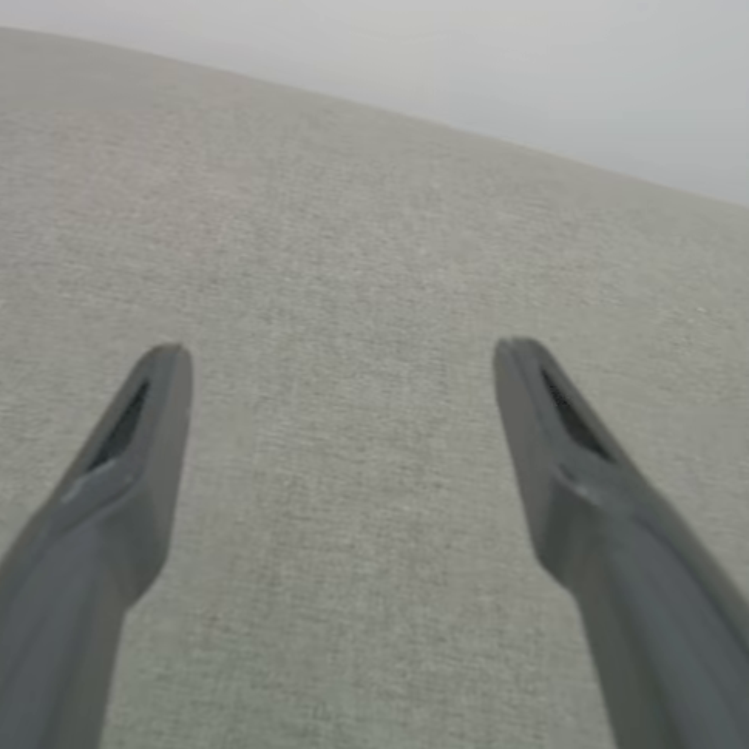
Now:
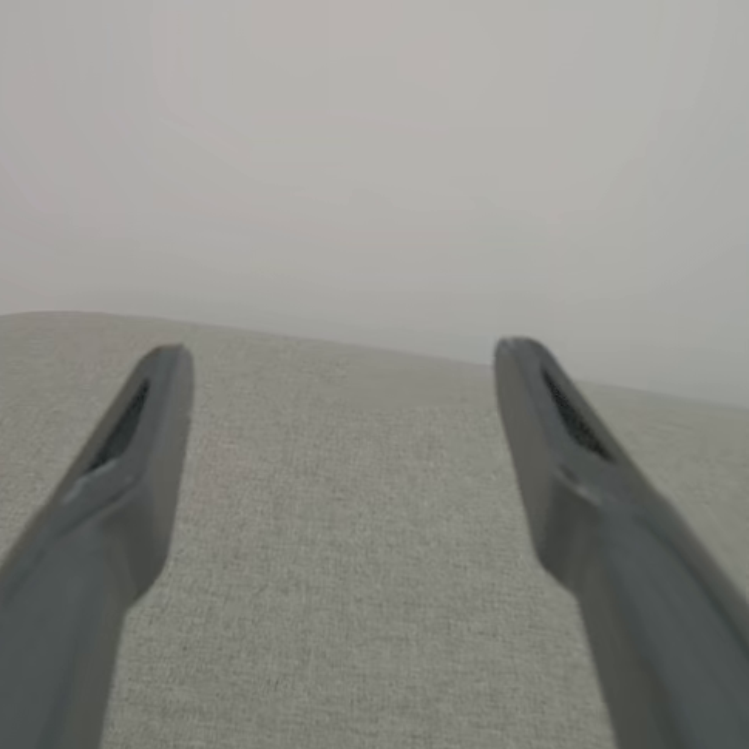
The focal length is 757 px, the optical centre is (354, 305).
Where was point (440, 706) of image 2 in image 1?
[434, 442]
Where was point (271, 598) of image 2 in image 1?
[252, 324]
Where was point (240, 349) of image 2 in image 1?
[217, 84]
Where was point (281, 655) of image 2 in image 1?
[264, 380]
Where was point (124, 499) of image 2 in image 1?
on the gripper
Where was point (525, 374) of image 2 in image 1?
on the gripper
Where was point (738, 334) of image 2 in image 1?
[742, 139]
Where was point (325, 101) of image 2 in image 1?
out of view
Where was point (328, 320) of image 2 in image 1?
[311, 79]
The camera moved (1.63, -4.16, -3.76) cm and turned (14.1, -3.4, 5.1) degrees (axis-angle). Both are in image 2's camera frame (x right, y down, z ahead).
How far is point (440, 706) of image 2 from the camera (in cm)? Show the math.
In image 1: (434, 442)
Lens distortion: small
Without the rotation = (434, 442) rotated by (-14.1, 3.4, -5.1) degrees = (510, 639)
Parallax in x = 510 - 440 = 70 px
Pixels from centre = 510 - 354 = 156 px
Depth = (focal length × move right - pixels from centre × move ahead) / parallax = (757 × 1.63 - 156 × (-3.76)) / 70 = (1233.91 - (-586.56)) / 70 = 1820.47 / 70 = 26.0 cm
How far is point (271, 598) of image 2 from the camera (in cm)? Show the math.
In image 1: (252, 324)
Lens distortion: small
Without the rotation = (252, 324) rotated by (-14.1, 3.4, -5.1) degrees = (305, 522)
Parallax in y = 522 - 598 = -76 px
Pixels from centre = 522 - 305 = 217 px
Depth = (focal length × move down - pixels from centre × move ahead) / parallax = (757 × (-4.16) - 217 × (-3.76)) / (-76) = (-3149.12 - (-815.92)) / (-76) = -2333.2 / (-76) = 30.7 cm
